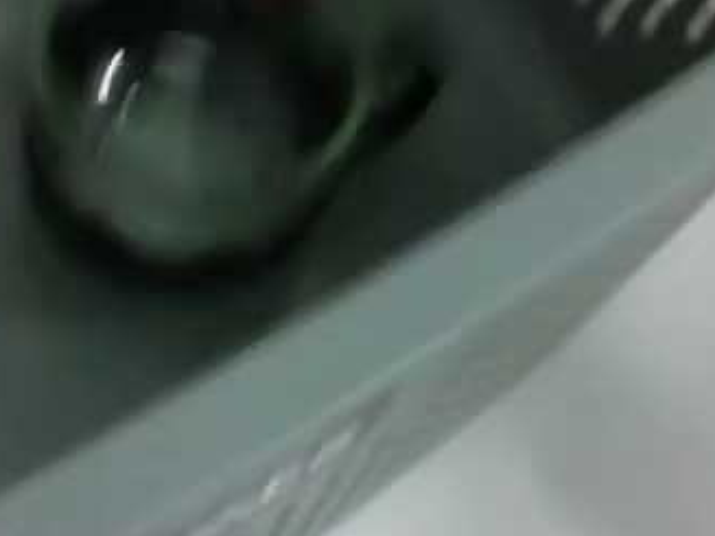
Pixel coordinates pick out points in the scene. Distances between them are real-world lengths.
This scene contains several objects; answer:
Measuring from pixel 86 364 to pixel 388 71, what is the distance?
96mm

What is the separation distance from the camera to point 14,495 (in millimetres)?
125

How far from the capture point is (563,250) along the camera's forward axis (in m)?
0.152

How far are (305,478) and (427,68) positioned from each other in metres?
0.147

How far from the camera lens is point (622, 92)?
346 millimetres

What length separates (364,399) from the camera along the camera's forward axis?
0.458 ft

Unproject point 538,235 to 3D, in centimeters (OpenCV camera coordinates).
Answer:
(2.0, -0.4, 15.1)

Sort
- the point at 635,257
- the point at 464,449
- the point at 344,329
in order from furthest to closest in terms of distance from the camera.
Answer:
the point at 464,449
the point at 635,257
the point at 344,329

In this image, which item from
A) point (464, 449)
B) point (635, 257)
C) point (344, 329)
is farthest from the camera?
point (464, 449)

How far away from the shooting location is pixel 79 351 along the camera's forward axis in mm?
301

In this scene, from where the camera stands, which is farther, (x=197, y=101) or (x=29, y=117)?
(x=197, y=101)

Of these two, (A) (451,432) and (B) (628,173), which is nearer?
(B) (628,173)

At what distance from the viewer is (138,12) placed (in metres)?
0.314

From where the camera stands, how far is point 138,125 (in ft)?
1.068

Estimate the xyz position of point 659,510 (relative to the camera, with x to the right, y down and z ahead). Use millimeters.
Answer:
(70, 57, 319)

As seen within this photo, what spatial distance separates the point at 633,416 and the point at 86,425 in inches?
5.16

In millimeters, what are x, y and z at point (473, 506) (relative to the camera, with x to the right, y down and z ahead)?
(26, 55, 307)

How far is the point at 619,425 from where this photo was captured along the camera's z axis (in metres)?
0.326

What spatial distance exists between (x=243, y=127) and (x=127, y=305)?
0.182ft

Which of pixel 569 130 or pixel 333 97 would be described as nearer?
pixel 333 97

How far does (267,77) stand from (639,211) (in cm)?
18.4

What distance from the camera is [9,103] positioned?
324 millimetres

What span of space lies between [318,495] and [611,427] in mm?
121
